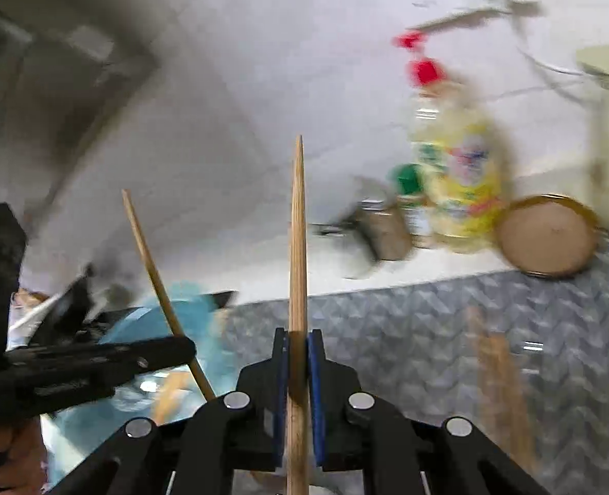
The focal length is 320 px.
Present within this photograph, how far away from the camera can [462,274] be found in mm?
339

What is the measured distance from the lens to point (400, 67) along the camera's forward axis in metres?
0.329

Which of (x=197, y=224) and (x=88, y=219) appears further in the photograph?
(x=88, y=219)

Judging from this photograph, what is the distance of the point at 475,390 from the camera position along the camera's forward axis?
0.230m

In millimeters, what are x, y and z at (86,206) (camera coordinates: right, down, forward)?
(-579, -116, 697)

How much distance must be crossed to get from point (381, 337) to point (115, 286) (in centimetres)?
90.3

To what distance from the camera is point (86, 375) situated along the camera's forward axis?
107 mm

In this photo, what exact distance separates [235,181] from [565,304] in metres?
0.501

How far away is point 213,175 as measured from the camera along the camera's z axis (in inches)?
20.64

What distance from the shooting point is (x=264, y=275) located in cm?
54.7

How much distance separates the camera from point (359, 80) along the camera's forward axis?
357 millimetres

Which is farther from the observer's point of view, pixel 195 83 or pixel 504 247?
pixel 195 83

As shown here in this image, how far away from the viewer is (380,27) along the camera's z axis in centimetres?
30.3

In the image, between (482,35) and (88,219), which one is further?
(88,219)

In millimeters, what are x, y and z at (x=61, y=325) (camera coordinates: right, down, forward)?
(-620, 193, 619)

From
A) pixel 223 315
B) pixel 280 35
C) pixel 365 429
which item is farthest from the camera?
pixel 223 315

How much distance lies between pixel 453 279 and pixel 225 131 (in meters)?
0.386

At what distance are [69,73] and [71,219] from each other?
1.914 ft

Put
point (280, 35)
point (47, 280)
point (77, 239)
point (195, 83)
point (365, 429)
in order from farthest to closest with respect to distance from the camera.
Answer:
point (47, 280), point (77, 239), point (195, 83), point (280, 35), point (365, 429)

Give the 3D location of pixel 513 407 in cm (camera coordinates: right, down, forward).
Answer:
(17.6, 13.0, 19.7)

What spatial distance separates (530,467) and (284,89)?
493 millimetres

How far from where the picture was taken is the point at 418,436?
69 millimetres

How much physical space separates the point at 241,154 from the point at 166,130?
5.85 inches
